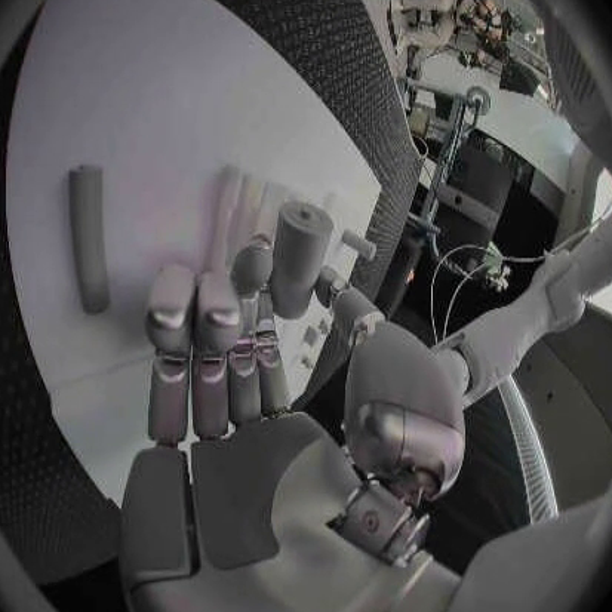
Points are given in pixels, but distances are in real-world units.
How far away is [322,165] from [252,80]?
0.090 meters

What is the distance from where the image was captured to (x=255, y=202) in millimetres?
124

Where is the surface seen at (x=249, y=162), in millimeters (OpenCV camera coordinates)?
(-34, -71, 107)

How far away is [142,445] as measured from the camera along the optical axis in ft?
0.381

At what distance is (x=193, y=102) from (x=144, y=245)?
6.3 centimetres

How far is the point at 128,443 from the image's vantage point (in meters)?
0.101

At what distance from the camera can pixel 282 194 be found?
13.9 cm

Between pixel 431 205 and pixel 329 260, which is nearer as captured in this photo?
pixel 329 260

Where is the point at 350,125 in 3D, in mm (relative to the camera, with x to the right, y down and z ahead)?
(50, -152, 174)

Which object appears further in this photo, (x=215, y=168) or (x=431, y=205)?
(x=431, y=205)

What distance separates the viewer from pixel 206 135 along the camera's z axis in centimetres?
8.0

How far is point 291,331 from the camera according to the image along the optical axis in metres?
0.248

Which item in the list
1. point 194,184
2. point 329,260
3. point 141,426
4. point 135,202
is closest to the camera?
point 135,202

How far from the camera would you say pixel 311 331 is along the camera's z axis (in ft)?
0.893

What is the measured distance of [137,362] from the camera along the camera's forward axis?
97 millimetres

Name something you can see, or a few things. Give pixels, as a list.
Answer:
- loose rod (86, 236)
- grey cylinder (301, 249)
- board (134, 110)

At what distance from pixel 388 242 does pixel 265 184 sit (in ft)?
1.517

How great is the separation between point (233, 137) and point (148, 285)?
8.3 centimetres
